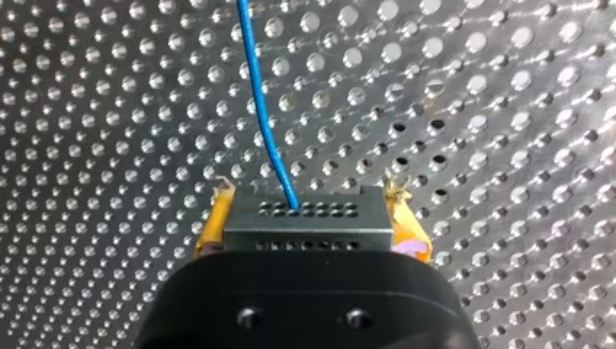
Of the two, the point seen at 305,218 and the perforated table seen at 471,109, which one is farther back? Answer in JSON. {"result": "perforated table"}
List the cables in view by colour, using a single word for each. Blue
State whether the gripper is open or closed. Unclear, its fingers are apart around a grey slotted part
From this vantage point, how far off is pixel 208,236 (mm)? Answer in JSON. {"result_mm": 111}
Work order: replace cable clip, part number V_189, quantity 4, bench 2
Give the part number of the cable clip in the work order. V_189
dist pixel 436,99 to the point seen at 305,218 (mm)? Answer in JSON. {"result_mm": 142}
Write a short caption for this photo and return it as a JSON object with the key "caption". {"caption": "A gripper above a shiny metal surface covered in holes, with a blue cable running up from it"}
